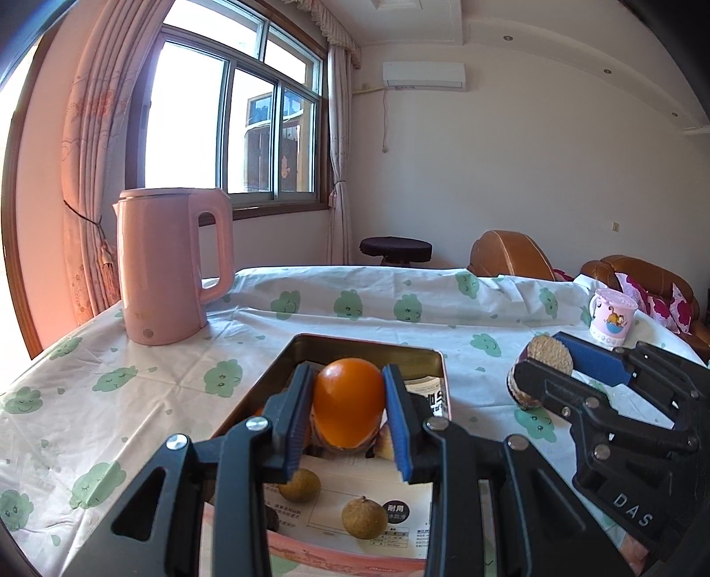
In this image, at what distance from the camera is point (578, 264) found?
193.6 cm

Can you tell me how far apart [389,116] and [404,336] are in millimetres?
2584

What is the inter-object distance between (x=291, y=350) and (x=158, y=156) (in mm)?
1228

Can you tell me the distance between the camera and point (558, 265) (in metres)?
2.038

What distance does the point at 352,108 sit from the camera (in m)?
2.210

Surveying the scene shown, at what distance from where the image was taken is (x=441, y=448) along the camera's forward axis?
0.224 feet

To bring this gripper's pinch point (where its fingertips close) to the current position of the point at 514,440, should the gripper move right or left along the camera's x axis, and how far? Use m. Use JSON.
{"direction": "right", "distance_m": 0.051}

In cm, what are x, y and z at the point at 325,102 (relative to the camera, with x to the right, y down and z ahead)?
(-19.1, -179.4, 193.0)

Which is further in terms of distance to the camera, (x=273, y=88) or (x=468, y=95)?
(x=468, y=95)

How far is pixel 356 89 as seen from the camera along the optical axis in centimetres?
210.4

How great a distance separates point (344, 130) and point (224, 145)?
48.70 inches

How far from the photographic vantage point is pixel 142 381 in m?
0.237

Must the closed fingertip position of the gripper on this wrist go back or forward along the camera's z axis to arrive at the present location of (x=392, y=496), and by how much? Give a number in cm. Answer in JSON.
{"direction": "forward", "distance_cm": 1.9}

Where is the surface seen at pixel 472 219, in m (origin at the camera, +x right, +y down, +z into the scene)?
(1.160, -0.778, 2.237)

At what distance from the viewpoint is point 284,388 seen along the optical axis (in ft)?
0.843

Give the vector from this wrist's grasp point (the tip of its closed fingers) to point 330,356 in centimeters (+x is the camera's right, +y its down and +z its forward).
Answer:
(-1.8, 2.1, 15.1)

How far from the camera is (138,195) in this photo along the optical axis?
9.86 inches

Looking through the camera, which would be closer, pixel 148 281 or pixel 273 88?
pixel 148 281

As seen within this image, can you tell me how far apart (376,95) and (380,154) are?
0.659m

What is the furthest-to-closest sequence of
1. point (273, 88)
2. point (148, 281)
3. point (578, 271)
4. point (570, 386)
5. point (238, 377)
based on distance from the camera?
point (578, 271) → point (273, 88) → point (148, 281) → point (238, 377) → point (570, 386)

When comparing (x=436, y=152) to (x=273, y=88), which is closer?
(x=273, y=88)

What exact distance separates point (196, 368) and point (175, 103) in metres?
1.351

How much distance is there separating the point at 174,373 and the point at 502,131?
281.2 centimetres

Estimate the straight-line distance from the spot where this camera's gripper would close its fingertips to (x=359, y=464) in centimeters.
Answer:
9.8

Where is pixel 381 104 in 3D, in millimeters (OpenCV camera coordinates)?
(332, -1938, 2118)

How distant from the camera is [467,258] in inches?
93.37

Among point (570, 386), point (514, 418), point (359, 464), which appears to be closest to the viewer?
point (570, 386)
